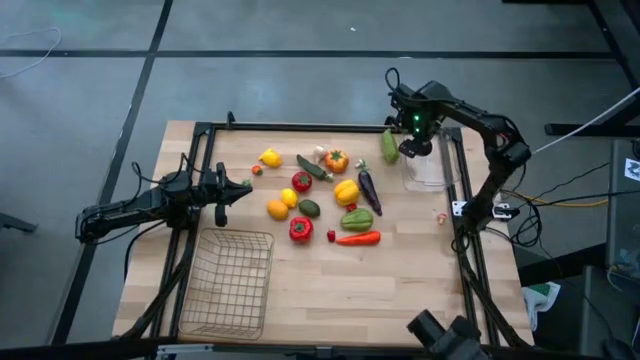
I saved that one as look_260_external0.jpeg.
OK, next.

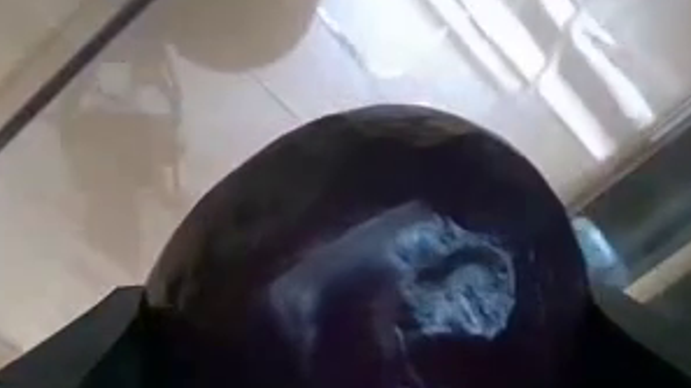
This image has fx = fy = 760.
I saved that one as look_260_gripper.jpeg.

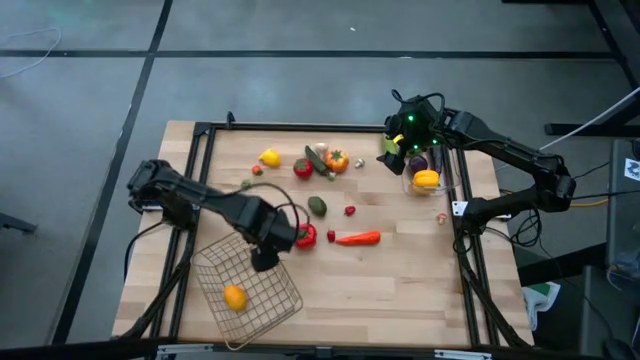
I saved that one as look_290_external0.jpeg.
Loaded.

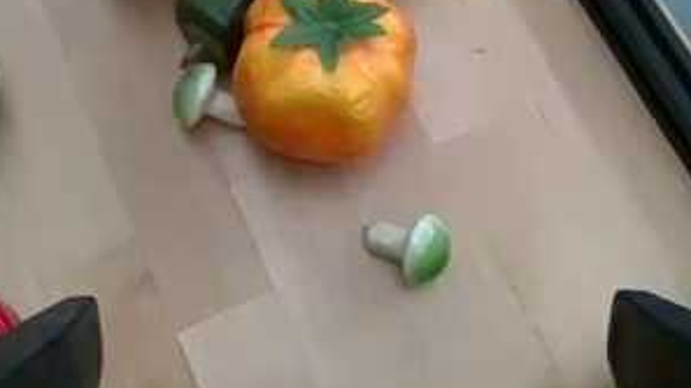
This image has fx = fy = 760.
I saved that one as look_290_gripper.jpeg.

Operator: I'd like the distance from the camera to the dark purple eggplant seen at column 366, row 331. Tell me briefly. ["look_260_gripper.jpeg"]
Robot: Estimated at 85 mm.
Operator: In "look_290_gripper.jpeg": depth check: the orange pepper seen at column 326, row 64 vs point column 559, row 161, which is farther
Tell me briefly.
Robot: Point column 559, row 161, by depth.
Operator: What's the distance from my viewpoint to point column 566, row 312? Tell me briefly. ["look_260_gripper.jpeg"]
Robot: Somewhere near 95 mm.
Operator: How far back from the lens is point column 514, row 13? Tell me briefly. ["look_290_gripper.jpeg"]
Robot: About 383 mm from the camera.
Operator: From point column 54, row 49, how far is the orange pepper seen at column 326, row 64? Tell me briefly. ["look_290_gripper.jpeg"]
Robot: 150 mm or so.
